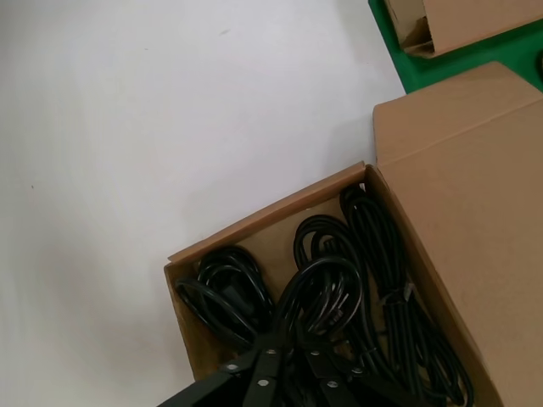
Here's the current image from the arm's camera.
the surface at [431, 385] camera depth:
261 millimetres
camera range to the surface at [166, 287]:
323 millimetres
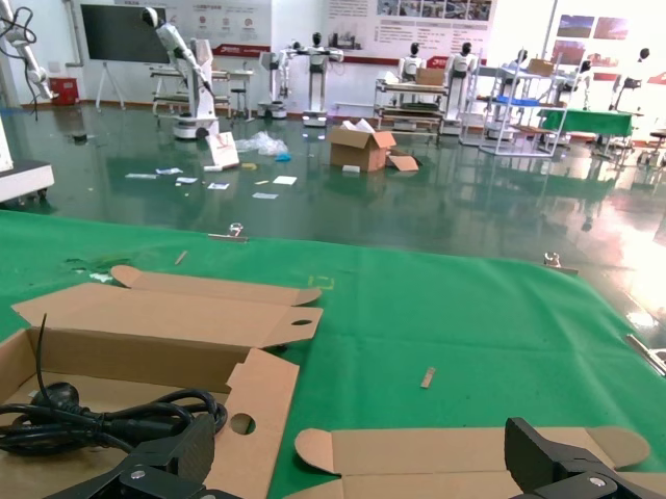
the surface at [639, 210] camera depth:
3535 millimetres
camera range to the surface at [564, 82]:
4939 millimetres
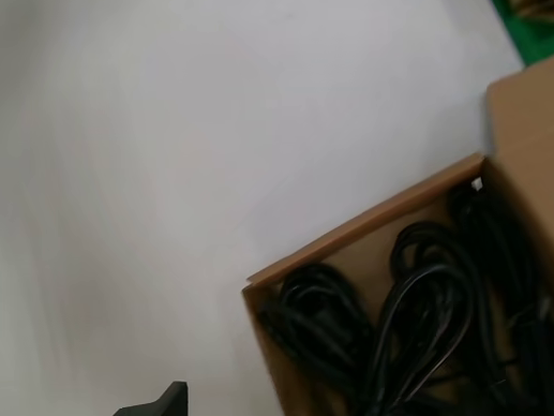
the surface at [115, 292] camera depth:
375 millimetres
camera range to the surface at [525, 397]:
256 millimetres
